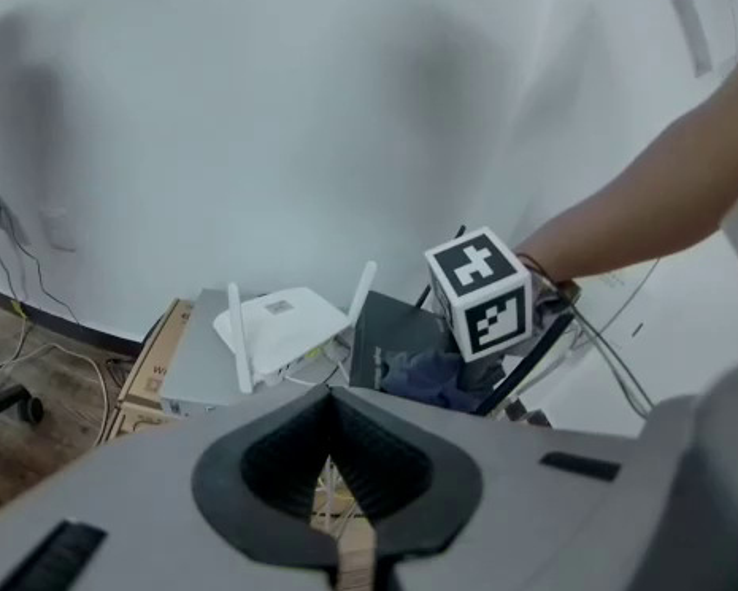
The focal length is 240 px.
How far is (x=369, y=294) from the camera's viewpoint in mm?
449

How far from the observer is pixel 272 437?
6.7 cm

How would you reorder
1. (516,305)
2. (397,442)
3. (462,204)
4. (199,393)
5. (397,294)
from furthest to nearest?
(397,294) > (462,204) > (199,393) > (516,305) > (397,442)

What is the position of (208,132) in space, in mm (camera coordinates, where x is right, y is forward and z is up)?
(-239, 263, 247)

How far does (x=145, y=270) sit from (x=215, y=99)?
36.0 centimetres

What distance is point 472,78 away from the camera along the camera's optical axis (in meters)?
0.31

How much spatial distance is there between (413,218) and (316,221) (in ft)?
0.60

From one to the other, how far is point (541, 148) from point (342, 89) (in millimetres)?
439

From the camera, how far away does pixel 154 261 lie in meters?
0.35

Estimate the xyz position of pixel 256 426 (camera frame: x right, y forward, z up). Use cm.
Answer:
(-3.5, 6.9, -4.4)

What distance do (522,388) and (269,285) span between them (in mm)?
759

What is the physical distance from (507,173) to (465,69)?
0.22 meters

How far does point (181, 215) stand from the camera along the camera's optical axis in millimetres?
325

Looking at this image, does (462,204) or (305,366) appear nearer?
(305,366)

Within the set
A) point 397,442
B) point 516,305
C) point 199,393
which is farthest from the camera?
point 199,393

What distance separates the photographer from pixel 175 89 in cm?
20.3

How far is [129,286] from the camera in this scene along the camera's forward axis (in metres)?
0.36

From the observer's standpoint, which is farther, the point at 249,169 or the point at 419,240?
the point at 419,240

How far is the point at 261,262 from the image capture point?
1.374ft

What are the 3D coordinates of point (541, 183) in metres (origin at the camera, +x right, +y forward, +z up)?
(0.406, 0.467, 0.242)

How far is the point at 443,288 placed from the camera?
0.19 m

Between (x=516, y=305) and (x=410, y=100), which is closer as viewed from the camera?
(x=516, y=305)

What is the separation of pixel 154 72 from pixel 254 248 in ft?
1.13
